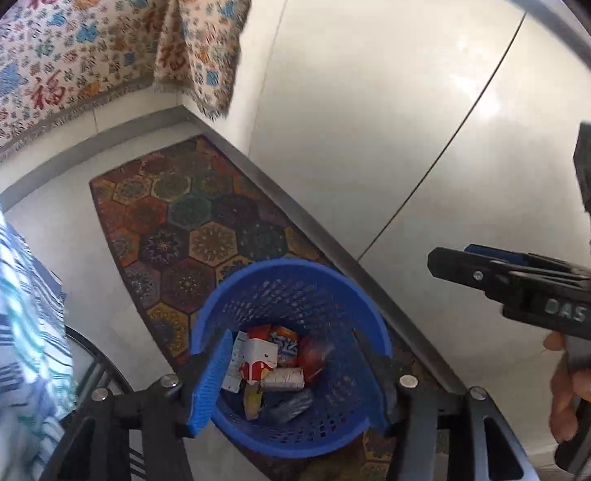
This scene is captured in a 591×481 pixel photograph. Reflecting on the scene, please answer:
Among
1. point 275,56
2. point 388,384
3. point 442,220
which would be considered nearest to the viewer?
point 388,384

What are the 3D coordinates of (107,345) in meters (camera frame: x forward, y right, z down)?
(0.398, -0.417, 0.222)

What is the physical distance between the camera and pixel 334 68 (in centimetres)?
37.7

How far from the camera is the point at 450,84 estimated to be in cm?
25.7

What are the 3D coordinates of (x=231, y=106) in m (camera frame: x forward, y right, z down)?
(0.629, -0.180, -0.390)

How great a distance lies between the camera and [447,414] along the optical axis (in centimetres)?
5.4

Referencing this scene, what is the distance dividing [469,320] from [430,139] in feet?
1.126

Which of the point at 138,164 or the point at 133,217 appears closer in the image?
the point at 133,217

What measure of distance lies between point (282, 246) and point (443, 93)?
1.744ft

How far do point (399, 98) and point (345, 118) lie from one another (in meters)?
0.115

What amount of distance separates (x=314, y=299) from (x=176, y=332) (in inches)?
12.45

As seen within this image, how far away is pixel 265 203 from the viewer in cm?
75.3

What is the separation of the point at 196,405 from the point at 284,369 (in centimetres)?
38.6

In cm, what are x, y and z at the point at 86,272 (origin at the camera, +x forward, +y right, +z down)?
(47.1, -53.6, 6.8)

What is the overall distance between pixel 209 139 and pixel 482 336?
1.055 m

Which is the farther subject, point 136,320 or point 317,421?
point 136,320

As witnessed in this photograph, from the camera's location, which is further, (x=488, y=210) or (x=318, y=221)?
(x=318, y=221)

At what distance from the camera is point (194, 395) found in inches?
2.48

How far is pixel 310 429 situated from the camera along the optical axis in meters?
0.299

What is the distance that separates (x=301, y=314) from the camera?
425mm

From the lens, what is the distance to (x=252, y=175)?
769 millimetres

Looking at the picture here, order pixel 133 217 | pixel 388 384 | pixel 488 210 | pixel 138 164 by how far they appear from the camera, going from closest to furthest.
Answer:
pixel 388 384
pixel 488 210
pixel 133 217
pixel 138 164

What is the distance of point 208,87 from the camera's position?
1.945 feet
